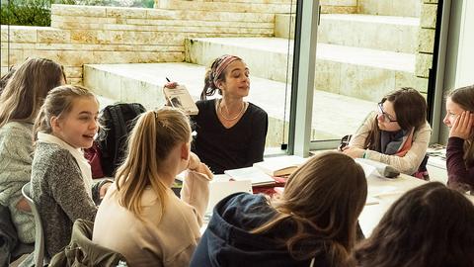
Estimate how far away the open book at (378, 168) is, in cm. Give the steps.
Endpoints: (357, 158), (398, 176)
Real span ≈ 21.1 cm
Span in pixels = √((398 - 357)² + (176 - 158)²) = 45 px
Focal length ≈ 710 px
Distance from the camera = focal length × real span / span in pixels = 710 × 21.1 / 45 = 332.9 cm
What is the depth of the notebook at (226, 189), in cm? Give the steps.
Endpoints: (206, 211), (252, 186)
Real span ≈ 20.9 cm
Span in pixels = √((252 - 206)² + (211 - 186)²) = 52 px
Distance from the camera = focal length × real span / span in pixels = 710 × 20.9 / 52 = 285.4 cm
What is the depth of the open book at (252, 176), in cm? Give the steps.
Endpoints: (226, 170), (271, 182)
Real span ≈ 20.9 cm
Span in pixels = √((271 - 226)² + (182 - 170)²) = 47 px
Distance from the camera = focal length × real span / span in pixels = 710 × 20.9 / 47 = 315.7 cm
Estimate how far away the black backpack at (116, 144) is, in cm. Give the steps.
Endpoints: (137, 102), (104, 175)
Real span ≈ 41.3 cm
Span in pixels = √((137 - 104)² + (175 - 102)²) = 80 px
Distance from the camera = focal length × real span / span in pixels = 710 × 41.3 / 80 = 366.5 cm
